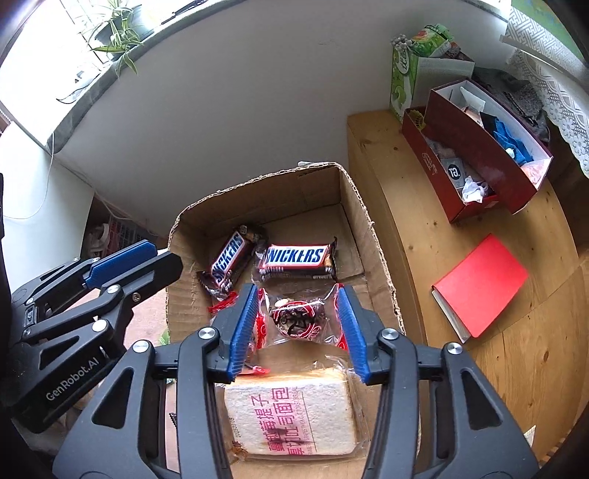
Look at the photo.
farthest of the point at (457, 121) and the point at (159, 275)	point at (457, 121)
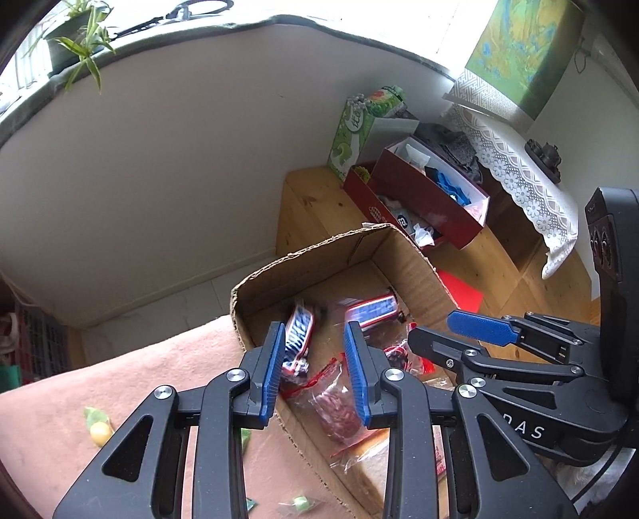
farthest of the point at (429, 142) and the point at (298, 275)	point at (429, 142)
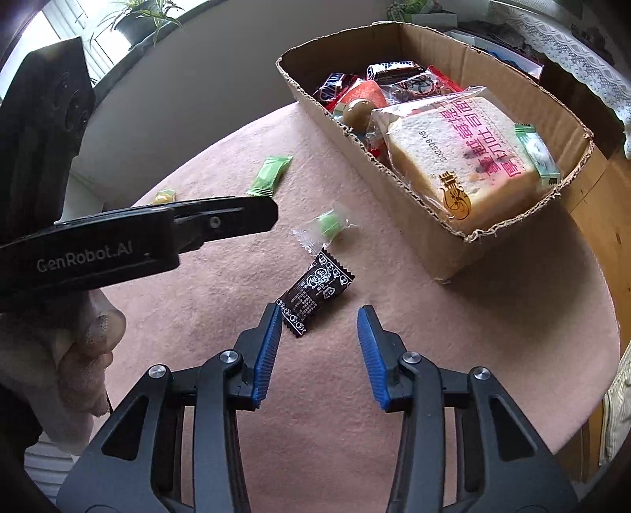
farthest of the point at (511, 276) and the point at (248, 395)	point at (511, 276)
